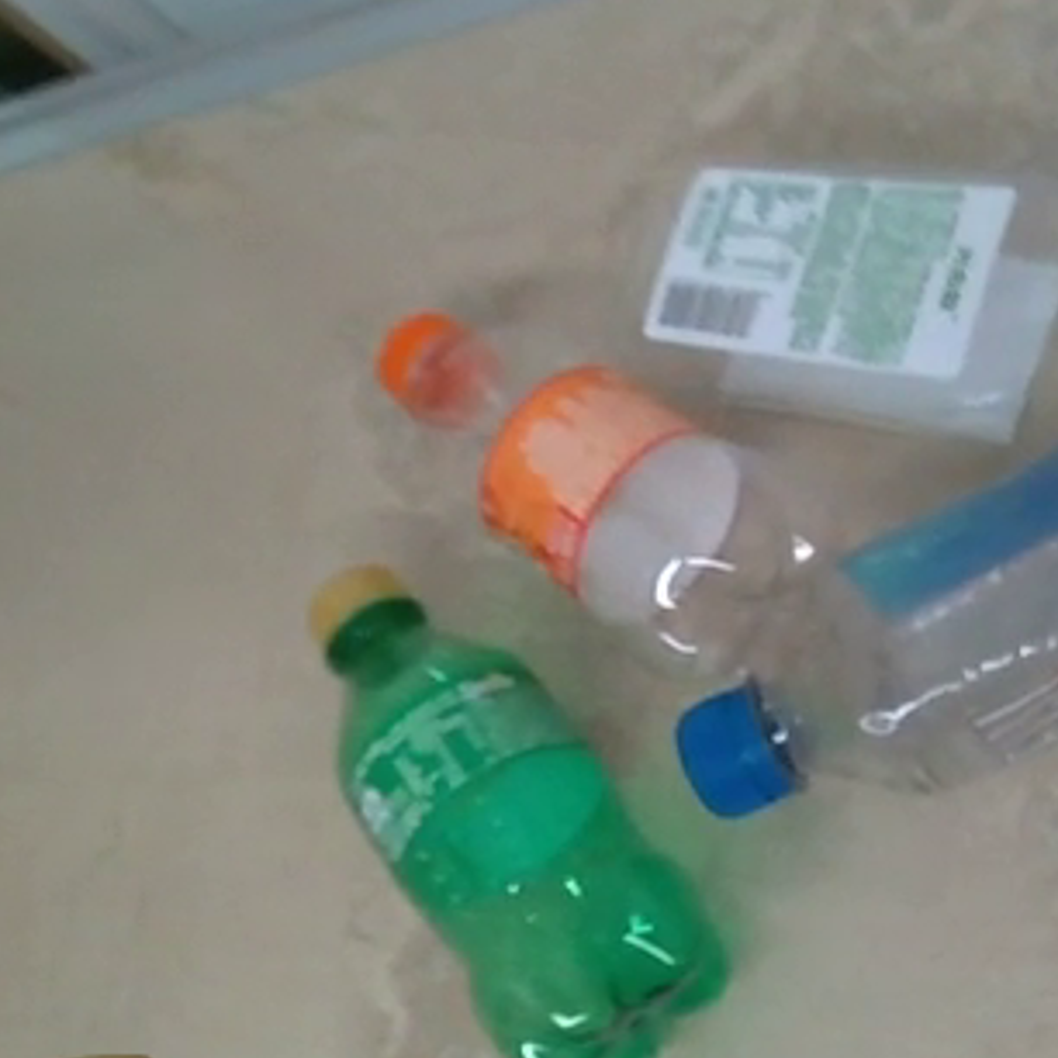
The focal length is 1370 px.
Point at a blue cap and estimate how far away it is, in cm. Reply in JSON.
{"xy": [741, 769], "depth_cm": 32.8}
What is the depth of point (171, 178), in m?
0.552
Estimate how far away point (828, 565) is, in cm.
33.8
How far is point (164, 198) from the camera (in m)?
0.550
